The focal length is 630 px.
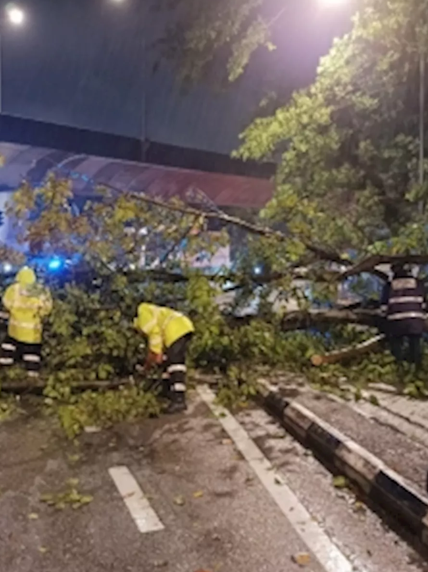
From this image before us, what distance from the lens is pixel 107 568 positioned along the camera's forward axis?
3357mm

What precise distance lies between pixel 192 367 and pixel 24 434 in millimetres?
2579

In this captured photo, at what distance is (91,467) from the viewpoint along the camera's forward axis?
4.74 metres

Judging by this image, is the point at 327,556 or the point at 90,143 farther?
the point at 90,143

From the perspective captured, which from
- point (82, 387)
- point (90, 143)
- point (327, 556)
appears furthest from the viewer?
point (90, 143)

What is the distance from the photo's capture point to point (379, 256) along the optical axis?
315 inches

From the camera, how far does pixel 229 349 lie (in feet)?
25.4

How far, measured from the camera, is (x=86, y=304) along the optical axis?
733 cm

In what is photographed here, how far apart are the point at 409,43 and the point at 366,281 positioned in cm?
583

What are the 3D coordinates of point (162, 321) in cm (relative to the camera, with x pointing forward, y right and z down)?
(633, -52, 36)

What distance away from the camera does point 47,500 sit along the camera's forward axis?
164 inches

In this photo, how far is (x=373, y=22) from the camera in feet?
35.9

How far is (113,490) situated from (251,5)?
8858mm

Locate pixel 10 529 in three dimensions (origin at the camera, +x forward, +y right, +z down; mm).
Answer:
(3768, -1213, 1447)

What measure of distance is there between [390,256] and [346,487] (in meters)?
4.21

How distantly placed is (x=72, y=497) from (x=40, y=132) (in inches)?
594

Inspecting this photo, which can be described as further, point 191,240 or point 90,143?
point 90,143

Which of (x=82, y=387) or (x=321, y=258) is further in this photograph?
(x=321, y=258)

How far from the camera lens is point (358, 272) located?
8.04 metres

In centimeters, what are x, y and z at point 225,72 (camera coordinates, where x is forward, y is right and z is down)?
(1327, 25, -457)

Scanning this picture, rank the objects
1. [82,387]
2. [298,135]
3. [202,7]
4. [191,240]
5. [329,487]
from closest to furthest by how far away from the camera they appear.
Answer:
[329,487]
[82,387]
[191,240]
[202,7]
[298,135]

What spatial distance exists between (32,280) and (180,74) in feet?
22.6

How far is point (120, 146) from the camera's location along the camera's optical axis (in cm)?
2093
